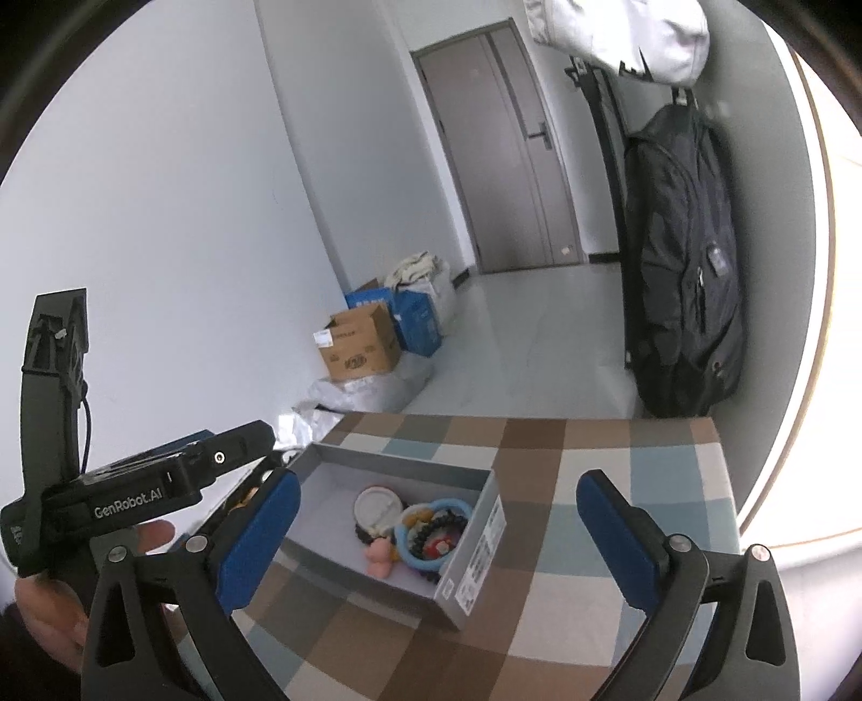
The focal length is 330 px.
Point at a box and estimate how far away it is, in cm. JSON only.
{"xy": [357, 344], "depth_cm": 117.2}
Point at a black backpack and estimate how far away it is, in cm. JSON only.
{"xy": [680, 276], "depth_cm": 30.6}
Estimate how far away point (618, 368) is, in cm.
105.4
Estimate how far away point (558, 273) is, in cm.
215.2
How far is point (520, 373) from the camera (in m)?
1.208
